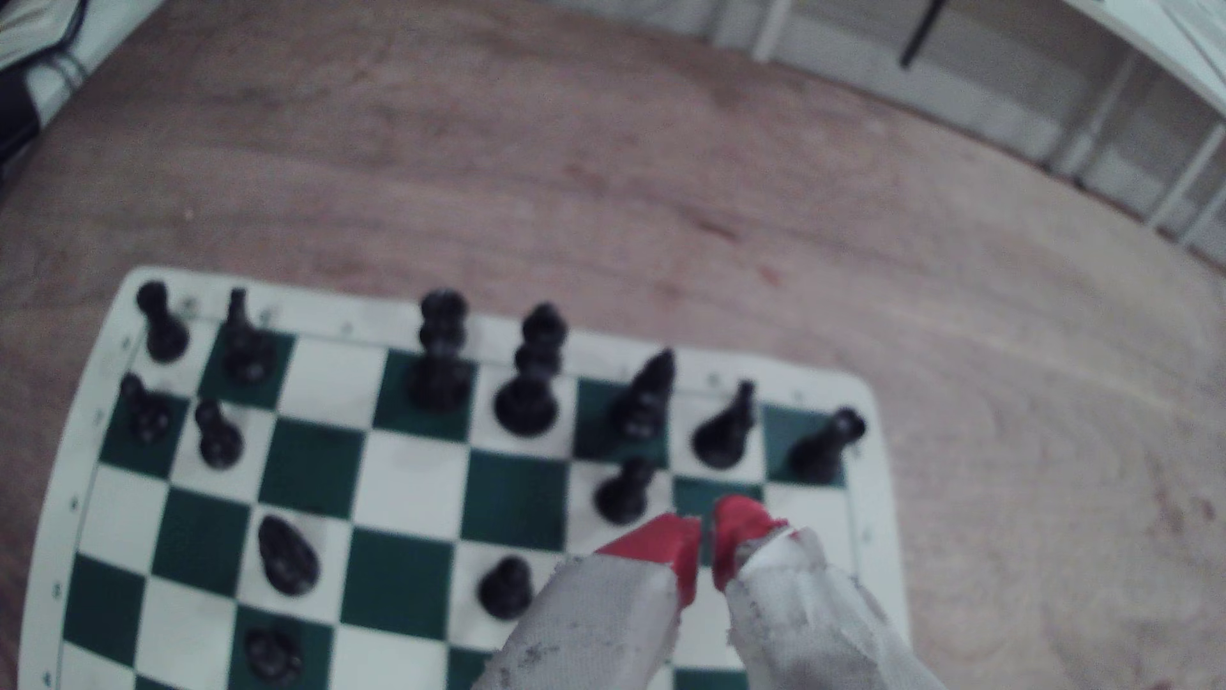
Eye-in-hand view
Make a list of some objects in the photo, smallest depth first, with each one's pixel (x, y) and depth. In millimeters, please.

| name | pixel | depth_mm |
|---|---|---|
| black chess piece | [291, 565] | 217 |
| black chess piece | [506, 592] | 233 |
| black chess piece | [149, 413] | 236 |
| black chess piece | [221, 443] | 239 |
| green and white chessboard | [236, 454] | 247 |
| black chess piece | [167, 337] | 255 |
| black chess piece | [249, 356] | 261 |
| black chess piece | [621, 499] | 270 |
| black chess piece | [439, 383] | 275 |
| black chess piece | [526, 406] | 279 |
| black chess piece | [719, 443] | 291 |
| black chess piece | [640, 413] | 292 |
| black chess piece | [816, 457] | 298 |

